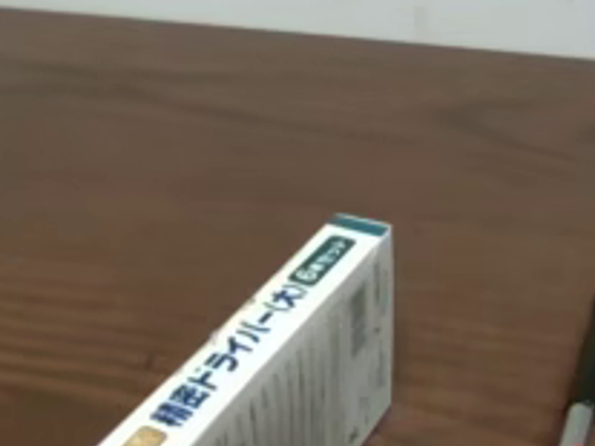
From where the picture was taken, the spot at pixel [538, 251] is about 0.42 m away.
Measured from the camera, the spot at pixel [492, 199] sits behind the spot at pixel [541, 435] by 0.13 m.
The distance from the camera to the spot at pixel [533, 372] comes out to 0.36 m.
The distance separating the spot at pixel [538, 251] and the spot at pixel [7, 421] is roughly 0.23 m.
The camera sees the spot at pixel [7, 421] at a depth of 0.34 m.
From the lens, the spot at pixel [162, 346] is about 0.37 m away.
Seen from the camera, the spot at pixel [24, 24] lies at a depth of 0.64 m.
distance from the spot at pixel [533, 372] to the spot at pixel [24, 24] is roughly 0.44 m
